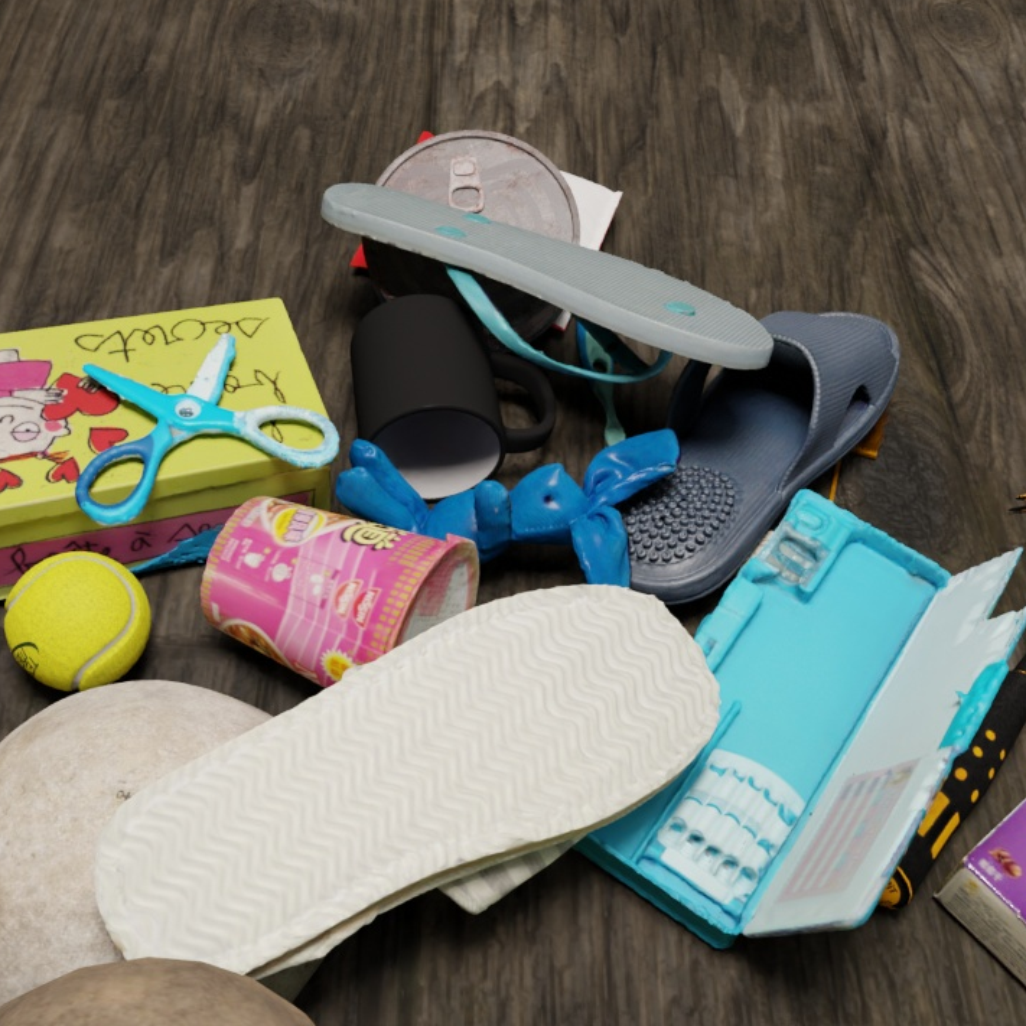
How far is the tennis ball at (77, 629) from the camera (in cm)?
62.2
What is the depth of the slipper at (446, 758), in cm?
54.1
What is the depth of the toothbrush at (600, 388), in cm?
80.9
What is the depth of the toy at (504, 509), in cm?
67.7
